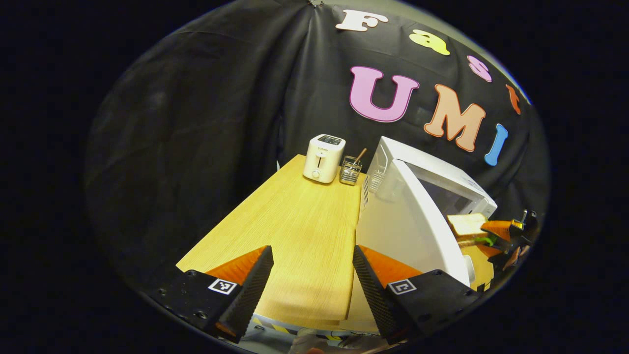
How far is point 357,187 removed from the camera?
2.126 feet

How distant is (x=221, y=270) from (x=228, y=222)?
0.288 meters

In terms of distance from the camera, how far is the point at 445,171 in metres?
0.321

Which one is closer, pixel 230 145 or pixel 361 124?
pixel 230 145

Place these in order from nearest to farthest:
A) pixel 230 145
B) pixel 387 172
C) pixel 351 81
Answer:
pixel 387 172 < pixel 230 145 < pixel 351 81

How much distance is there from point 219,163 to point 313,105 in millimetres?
536

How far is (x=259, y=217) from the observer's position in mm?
375

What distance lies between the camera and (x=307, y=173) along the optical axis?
594mm

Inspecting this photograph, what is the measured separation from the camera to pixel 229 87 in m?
0.379

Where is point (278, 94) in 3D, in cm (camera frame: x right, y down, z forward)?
(-17.0, -46.2, 63.8)

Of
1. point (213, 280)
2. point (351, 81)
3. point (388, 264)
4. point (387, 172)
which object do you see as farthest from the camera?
point (351, 81)

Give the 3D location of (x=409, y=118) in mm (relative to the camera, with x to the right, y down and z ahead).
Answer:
(438, -321, 577)

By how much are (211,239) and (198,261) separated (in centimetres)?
7.3

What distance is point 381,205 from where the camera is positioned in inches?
11.34

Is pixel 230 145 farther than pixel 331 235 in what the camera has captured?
Yes

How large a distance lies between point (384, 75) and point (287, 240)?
2.709ft

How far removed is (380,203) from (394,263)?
0.710 feet

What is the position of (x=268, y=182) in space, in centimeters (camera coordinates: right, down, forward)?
(-16.0, 1.2, 52.8)

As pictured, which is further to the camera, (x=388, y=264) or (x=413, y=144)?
(x=413, y=144)

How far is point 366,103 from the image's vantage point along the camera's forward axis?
0.633 metres

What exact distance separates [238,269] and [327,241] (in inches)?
11.82

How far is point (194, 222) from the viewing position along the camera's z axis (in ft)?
1.480

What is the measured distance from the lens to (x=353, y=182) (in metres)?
0.650
